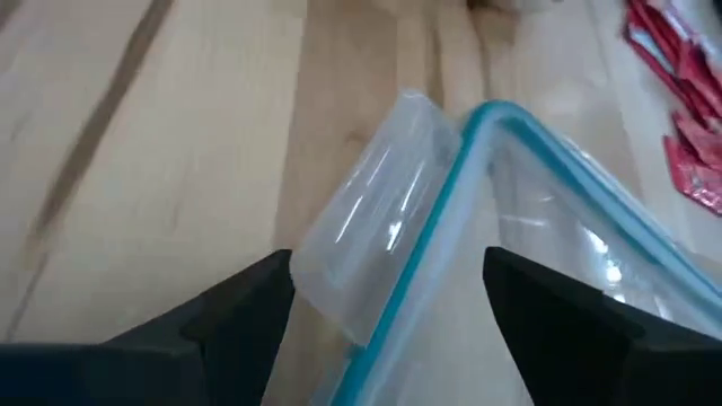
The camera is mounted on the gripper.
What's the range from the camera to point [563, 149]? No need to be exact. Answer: Approximately 18 cm.
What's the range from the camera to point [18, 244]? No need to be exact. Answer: Approximately 8 cm.
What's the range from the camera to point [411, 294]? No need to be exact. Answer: Approximately 12 cm.
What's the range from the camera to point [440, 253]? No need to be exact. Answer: Approximately 13 cm.
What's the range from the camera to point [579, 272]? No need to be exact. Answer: Approximately 17 cm.
